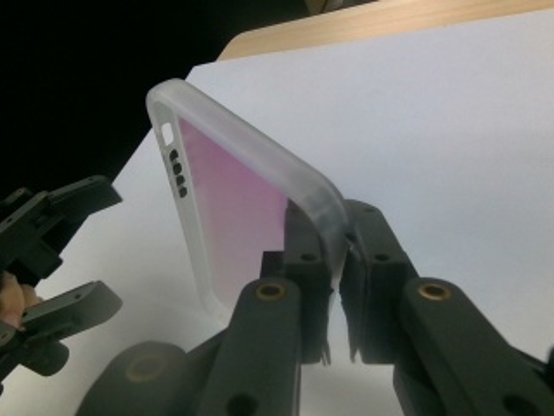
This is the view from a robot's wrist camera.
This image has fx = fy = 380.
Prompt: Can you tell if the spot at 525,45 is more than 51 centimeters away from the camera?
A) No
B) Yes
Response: A

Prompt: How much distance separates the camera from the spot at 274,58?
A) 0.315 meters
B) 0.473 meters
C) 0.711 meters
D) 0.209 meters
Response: B

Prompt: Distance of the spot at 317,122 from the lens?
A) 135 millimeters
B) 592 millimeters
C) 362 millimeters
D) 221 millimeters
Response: C

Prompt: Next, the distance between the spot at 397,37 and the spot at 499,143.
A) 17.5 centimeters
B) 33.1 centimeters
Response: A

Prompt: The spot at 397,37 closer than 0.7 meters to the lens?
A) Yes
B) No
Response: A

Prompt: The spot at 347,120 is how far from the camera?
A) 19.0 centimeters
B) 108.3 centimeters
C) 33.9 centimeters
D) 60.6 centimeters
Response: C

